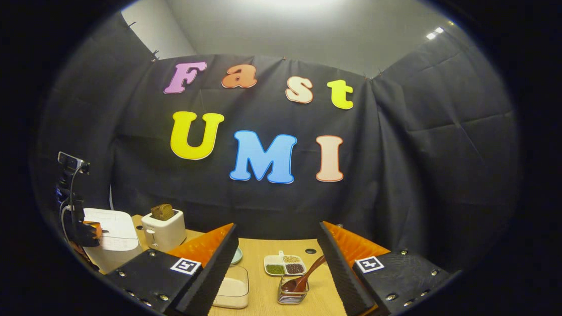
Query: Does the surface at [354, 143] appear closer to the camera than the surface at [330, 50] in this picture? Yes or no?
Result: yes
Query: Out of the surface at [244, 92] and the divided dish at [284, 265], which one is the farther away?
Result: the surface at [244, 92]
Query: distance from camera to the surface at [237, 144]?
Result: 851 mm
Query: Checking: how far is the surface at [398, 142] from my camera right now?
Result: 788 mm
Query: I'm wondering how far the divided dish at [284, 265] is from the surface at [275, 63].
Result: 1371 mm
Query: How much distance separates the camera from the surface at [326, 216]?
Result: 858 mm
